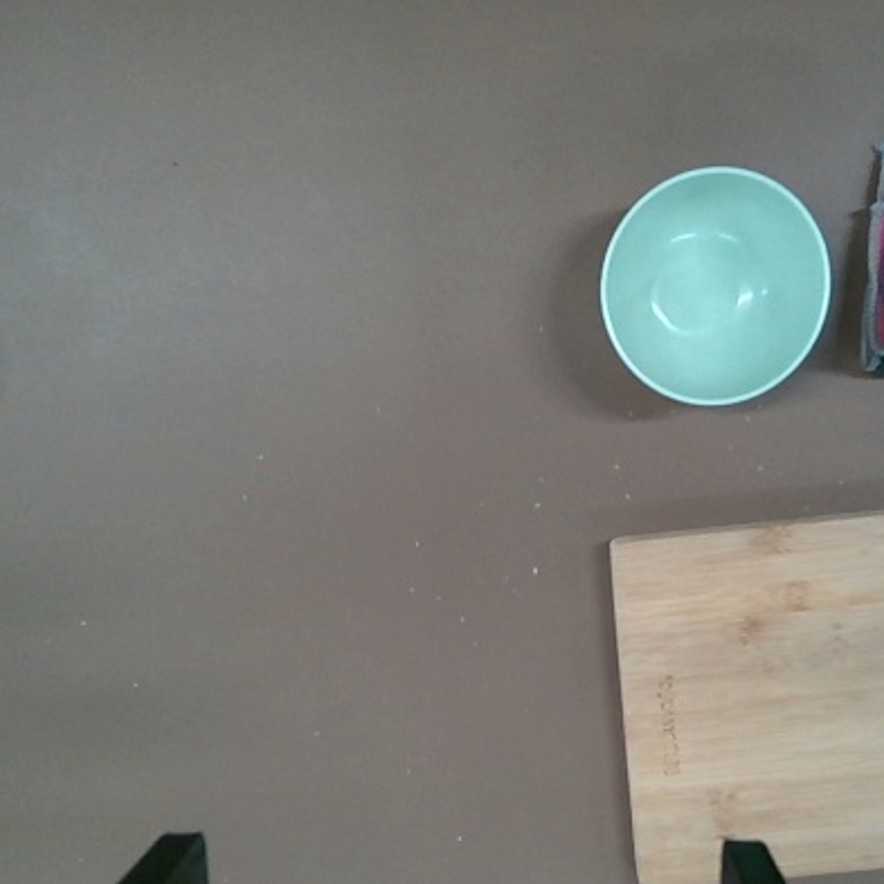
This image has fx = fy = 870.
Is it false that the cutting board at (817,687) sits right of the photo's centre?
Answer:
no
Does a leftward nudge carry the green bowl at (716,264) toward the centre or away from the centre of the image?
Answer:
toward the centre
